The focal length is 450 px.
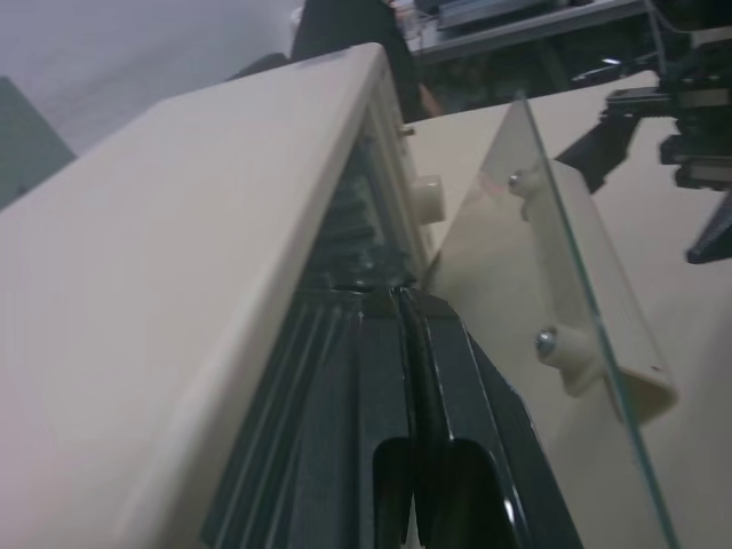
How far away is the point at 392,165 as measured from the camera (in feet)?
0.920

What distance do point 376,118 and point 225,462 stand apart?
0.697 ft

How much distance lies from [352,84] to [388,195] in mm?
71

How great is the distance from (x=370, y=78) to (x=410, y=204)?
0.291ft

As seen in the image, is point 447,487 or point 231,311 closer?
point 447,487

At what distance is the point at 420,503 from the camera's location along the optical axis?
0.211 feet

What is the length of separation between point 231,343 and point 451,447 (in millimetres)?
62

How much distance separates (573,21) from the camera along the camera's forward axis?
39.06 inches

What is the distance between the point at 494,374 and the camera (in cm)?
6.8

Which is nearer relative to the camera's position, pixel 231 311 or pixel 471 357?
pixel 471 357

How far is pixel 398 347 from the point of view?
0.071m

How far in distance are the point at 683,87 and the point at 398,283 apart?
191mm

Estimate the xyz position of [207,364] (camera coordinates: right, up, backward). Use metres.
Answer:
(-0.035, -0.020, -0.101)

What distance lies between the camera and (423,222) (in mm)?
336

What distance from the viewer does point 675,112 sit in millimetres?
197

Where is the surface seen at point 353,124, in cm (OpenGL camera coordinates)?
(-0.6, 7.3, -21.6)

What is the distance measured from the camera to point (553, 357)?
13.5 centimetres

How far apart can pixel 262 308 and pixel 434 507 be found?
6.7 cm

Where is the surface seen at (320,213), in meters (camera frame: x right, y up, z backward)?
(-0.016, 0.022, -0.158)

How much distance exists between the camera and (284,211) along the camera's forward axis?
0.154m
